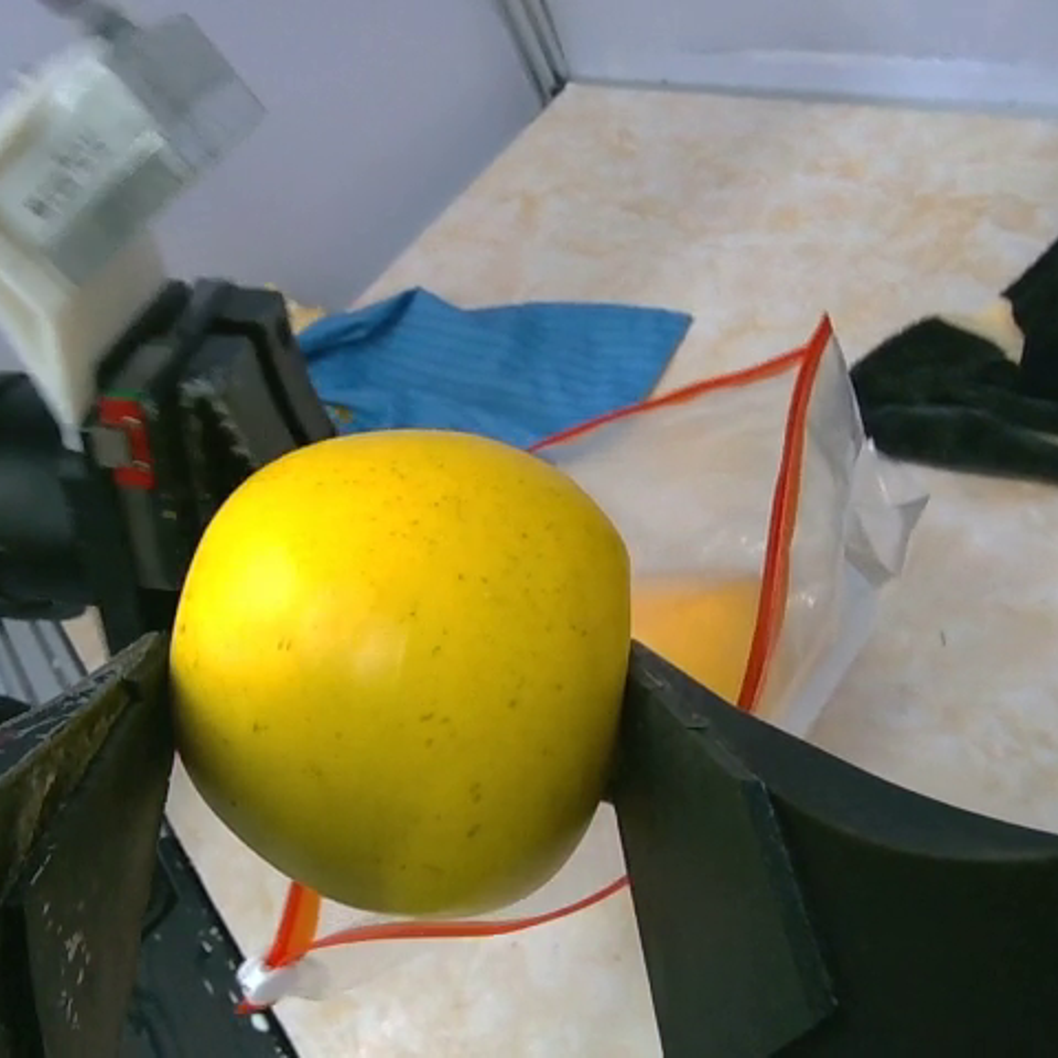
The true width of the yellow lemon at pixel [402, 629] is 6 cm.
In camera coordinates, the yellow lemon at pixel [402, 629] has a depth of 11 cm.
